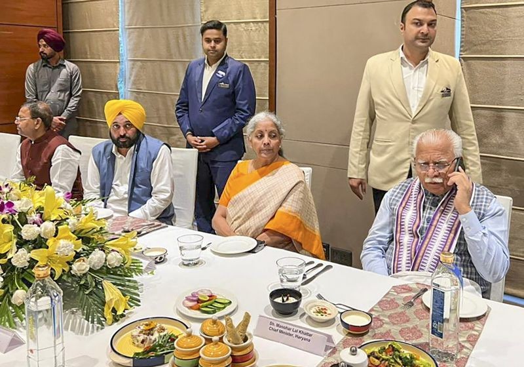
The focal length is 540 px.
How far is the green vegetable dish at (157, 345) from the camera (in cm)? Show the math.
Edges: (133, 354), (177, 338)
Real size ≈ 10.6 cm
Apparent size = sqrt((177 - 133)^2 + (354 - 338)^2) = 47 px
Distance from the camera = focal length * real size / apparent size = 540 * 10.6 / 47 = 121.8 cm
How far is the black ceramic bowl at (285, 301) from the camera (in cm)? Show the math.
Edges: (269, 299), (301, 299)
Real size ≈ 8.6 cm
Apparent size = 301 - 269 = 32 px
Distance from the camera = focal length * real size / apparent size = 540 * 8.6 / 32 = 145.1 cm
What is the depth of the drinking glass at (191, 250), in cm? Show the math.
Edges: (190, 233), (190, 266)
Real size ≈ 10.7 cm
Apparent size = 266 - 233 = 33 px
Distance from the camera = focal length * real size / apparent size = 540 * 10.7 / 33 = 175.1 cm
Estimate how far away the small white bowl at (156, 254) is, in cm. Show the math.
Edges: (142, 253), (167, 253)
Real size ≈ 8.6 cm
Apparent size = 167 - 142 = 25 px
Distance from the camera = focal length * real size / apparent size = 540 * 8.6 / 25 = 185.8 cm
